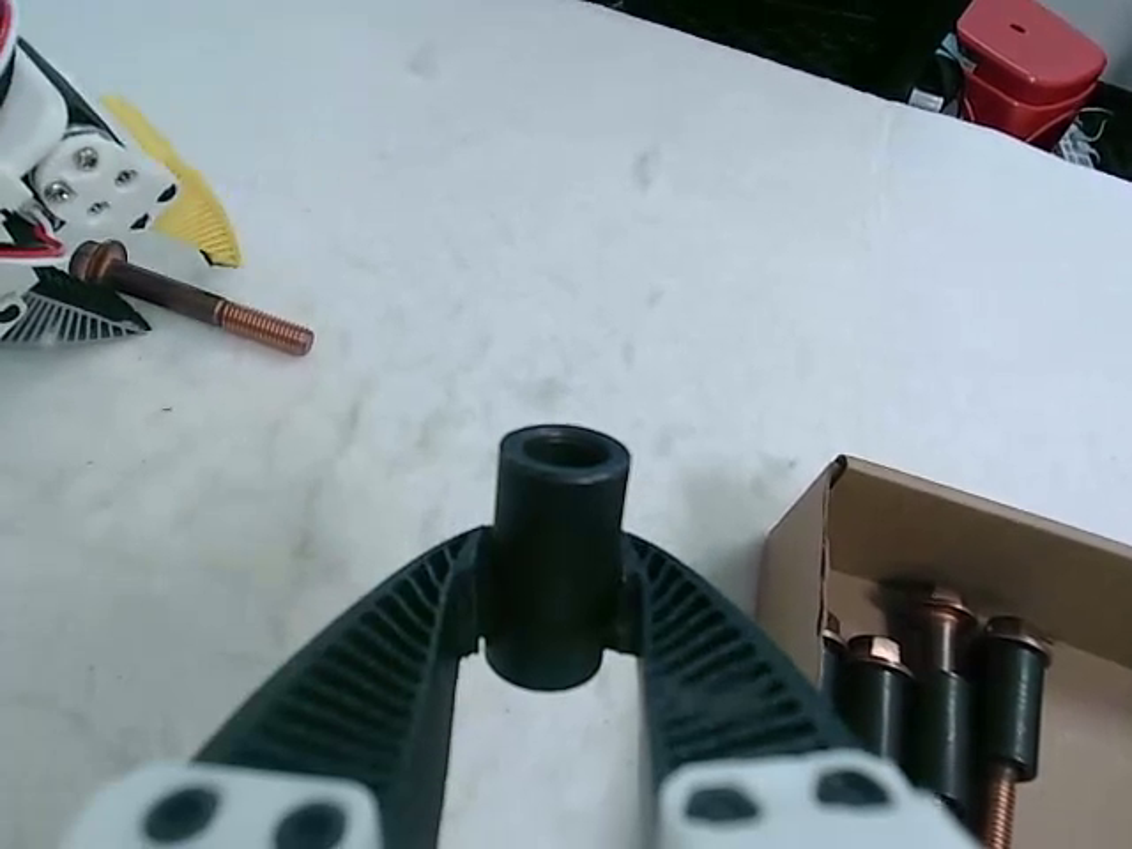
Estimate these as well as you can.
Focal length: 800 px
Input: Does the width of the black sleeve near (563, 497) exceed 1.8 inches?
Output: no
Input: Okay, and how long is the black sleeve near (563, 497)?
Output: ~1.7 inches
